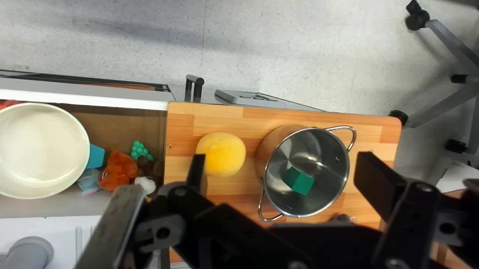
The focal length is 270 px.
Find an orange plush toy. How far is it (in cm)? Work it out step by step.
Position in the image: (122, 167)
Edges: (111, 191), (127, 155)
Size in the image = √((127 - 111)² + (191 - 155)²) = 39 px
Actual size ≈ 5.8 cm
Distance from the camera = focal length · actual size / size in the image = 270 · 5.8 / 39 = 40.2 cm
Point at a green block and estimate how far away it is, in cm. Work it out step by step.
Position in the image: (295, 178)
Edges: (284, 174), (310, 188)
Size in the image = √((310 - 284)² + (188 - 174)²) = 30 px
Actual size ≈ 4.5 cm
Distance from the camera = focal length · actual size / size in the image = 270 · 4.5 / 30 = 40.5 cm
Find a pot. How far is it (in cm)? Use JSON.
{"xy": [298, 147], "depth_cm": 43.0}
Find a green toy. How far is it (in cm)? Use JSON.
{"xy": [139, 150], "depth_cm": 44.7}
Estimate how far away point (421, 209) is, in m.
0.095
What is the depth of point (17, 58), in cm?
77.7
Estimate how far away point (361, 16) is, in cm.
103.0
